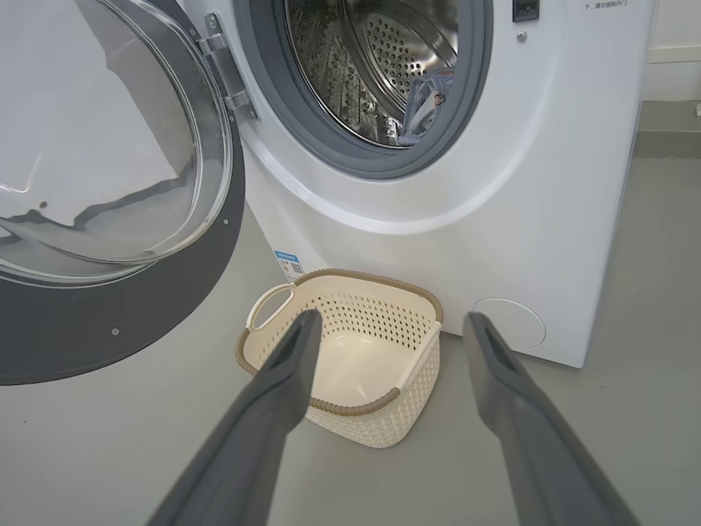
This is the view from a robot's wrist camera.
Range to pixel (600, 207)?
It's roughly 31.7cm from the lens.
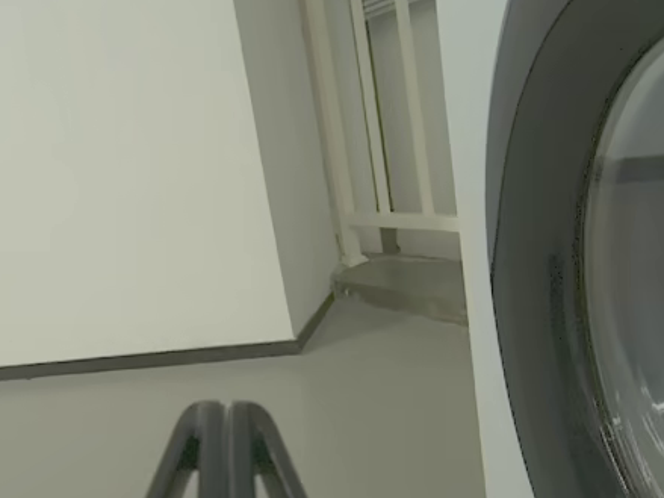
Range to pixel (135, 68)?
It's roughly 159.4cm from the lens.
